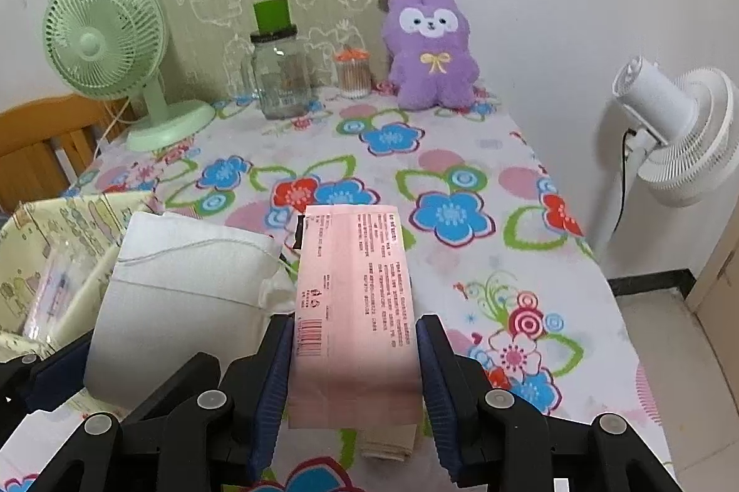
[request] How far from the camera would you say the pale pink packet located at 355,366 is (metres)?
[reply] The camera is separated from the pale pink packet located at 355,366 by 0.108 m.
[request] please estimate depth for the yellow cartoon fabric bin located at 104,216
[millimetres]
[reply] From the lens, the yellow cartoon fabric bin located at 104,216 is about 281 mm away.
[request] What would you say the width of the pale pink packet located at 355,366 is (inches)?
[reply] Width-wise, the pale pink packet located at 355,366 comes in at 1.5 in.
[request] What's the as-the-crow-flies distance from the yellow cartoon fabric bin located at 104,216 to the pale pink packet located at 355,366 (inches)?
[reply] The distance of the yellow cartoon fabric bin located at 104,216 from the pale pink packet located at 355,366 is about 11.0 in.
